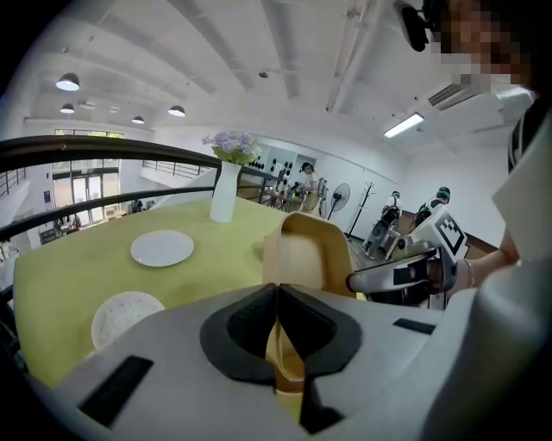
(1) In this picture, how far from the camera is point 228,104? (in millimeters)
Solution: 3384
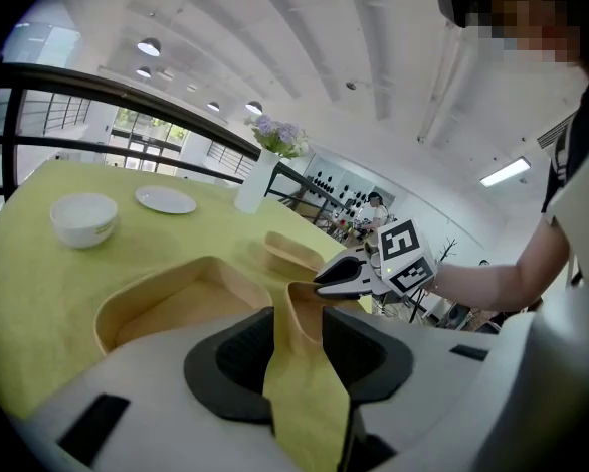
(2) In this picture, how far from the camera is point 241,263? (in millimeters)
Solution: 288
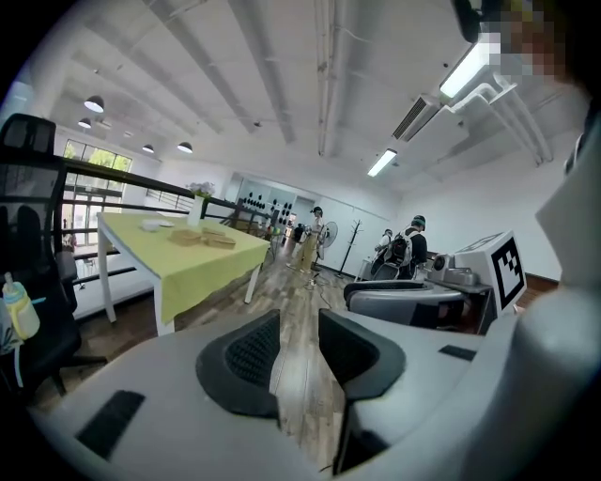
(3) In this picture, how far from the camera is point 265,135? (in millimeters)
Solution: 4083
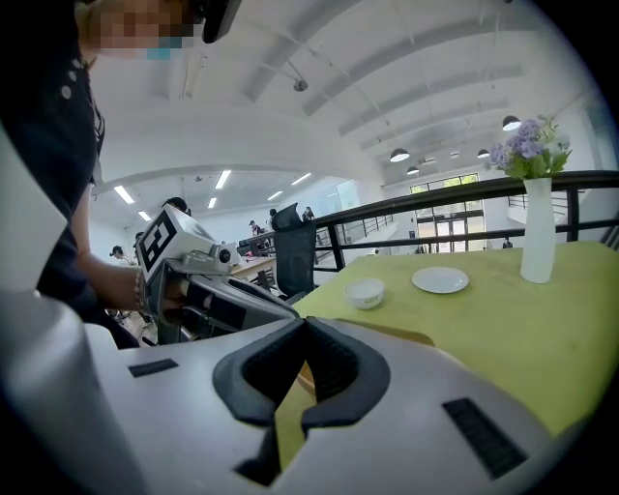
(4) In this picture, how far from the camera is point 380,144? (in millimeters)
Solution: 3897
